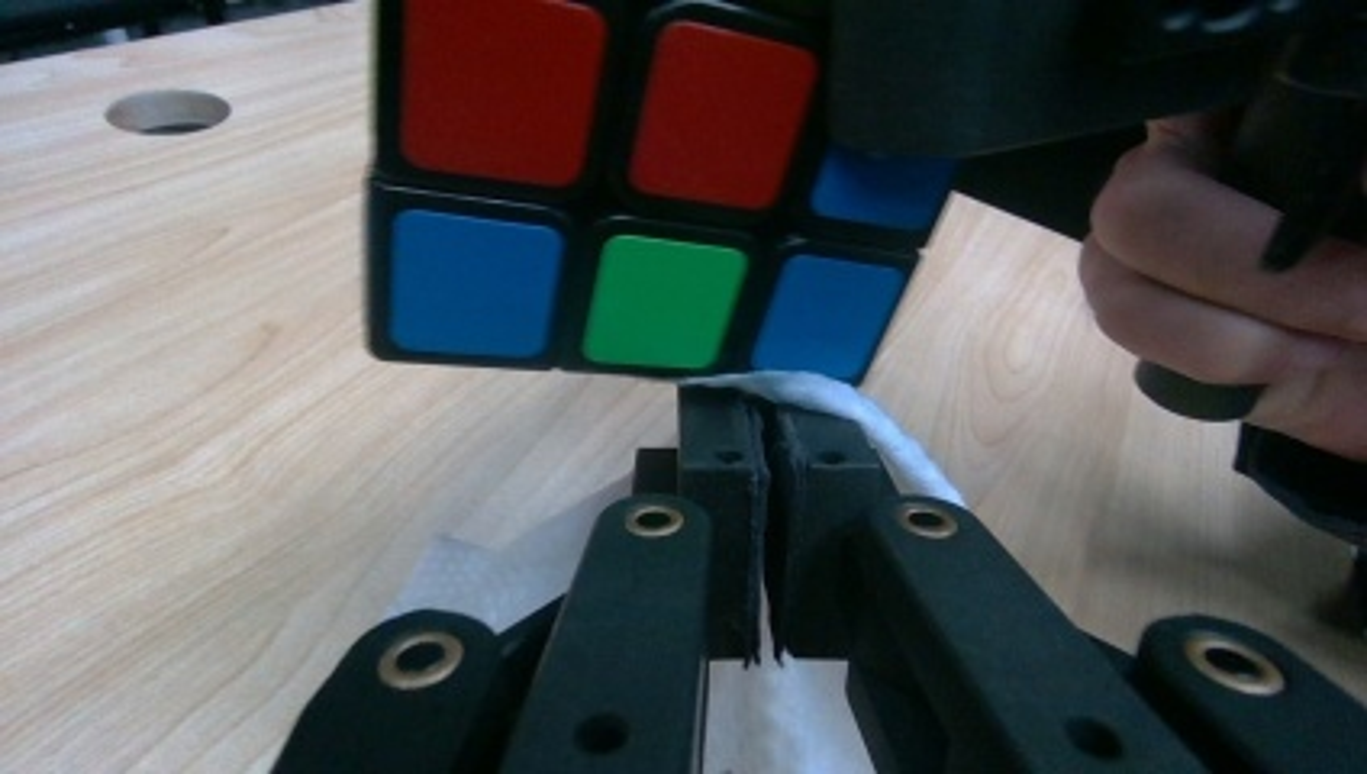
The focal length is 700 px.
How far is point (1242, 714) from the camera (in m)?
0.06
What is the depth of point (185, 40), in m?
0.39
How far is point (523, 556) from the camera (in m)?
0.19
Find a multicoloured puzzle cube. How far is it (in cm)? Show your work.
Pixel: (633, 224)
Opposite edges: (372, 183), (946, 193)
Size in the image = √((946 − 372)² + (193 − 183)²) = 574 px
True size ≈ 4.7 cm
Distance from the camera = focal length × true size ÷ size in the image = 700 × 4.7 ÷ 574 = 5.7 cm
